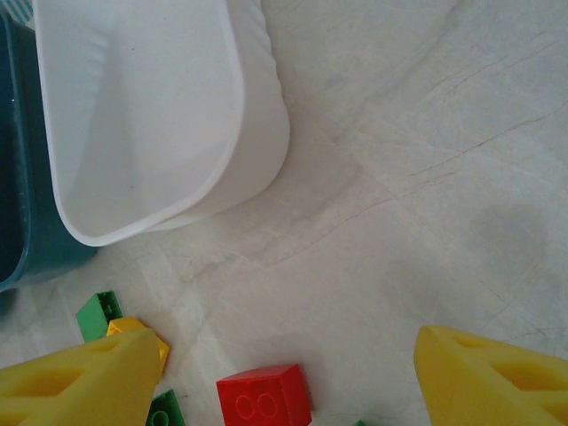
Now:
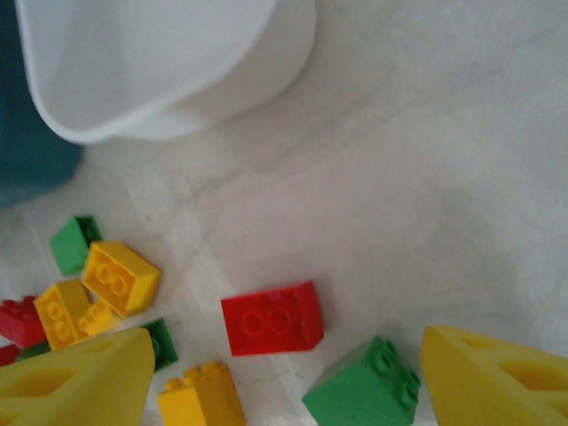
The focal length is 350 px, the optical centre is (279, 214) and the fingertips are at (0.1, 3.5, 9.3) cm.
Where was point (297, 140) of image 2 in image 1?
[280, 230]
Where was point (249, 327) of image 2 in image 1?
[242, 410]
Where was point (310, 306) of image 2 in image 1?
[294, 392]
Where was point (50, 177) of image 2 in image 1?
[77, 257]
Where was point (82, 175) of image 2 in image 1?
[104, 253]
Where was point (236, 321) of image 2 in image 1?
[230, 404]
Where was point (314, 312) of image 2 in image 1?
[300, 397]
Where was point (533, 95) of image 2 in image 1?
[485, 197]
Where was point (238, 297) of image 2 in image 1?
[230, 381]
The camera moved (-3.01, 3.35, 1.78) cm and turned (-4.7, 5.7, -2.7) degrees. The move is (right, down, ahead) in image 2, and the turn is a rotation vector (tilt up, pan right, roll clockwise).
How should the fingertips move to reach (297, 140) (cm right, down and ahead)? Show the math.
In image 1: (280, 230)
Lens distortion: small
Corrected for the turn = (280, 230) rotated by (4.7, -5.7, 2.7) degrees = (245, 200)
Shift in y = 200 - 140 = 60 px
Pixels from centre = 200 - 214 = -14 px
Depth = (focal length · move down - pixels from centre · move ahead) / shift = (350 · 3.35 - (-14) · 1.78) / 60 = (1172.5 - (-24.92)) / 60 = 1197.42 / 60 = 20.0 cm
Right of the camera = (x - centre x) · depth / focal length = (297 - 279) · 20.0 / 350 = 1.0 cm
Down from the camera = (y - centre y) · depth / focal length = (140 - 214) · 20.0 / 350 = -4.2 cm
From the fingertips = (right, down, depth) - fingertips = (1.0, -4.2, 20.0) - (0.1, 3.5, 9.3) = (0.9, -7.7, 10.7) cm
Between the fingers? no
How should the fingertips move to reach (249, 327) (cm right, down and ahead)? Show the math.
In image 1: (242, 410)
Lens distortion: small
Corrected for the turn = (242, 410) rotated by (4.7, -5.7, 2.7) degrees = (200, 374)
Shift in x = 200 - 249 = -49 px
Pixels from centre = 200 - 279 = -79 px
Depth = (focal length · move right - pixels from centre · move ahead) / shift = (350 · (-3.01) - (-79) · 1.78) / (-49) = (-1053.5 - (-140.62)) / (-49) = -912.88 / (-49) = 18.6 cm
Right of the camera = (x - centre x) · depth / focal length = (249 - 279) · 18.6 / 350 = -1.6 cm
Down from the camera = (y - centre y) · depth / focal length = (327 - 214) · 18.6 / 350 = 6.0 cm
From the fingertips = (right, down, depth) - fingertips = (-1.6, 6.0, 18.6) - (0.1, 3.5, 9.3) = (-1.7, 2.5, 9.3) cm
Between the fingers? no
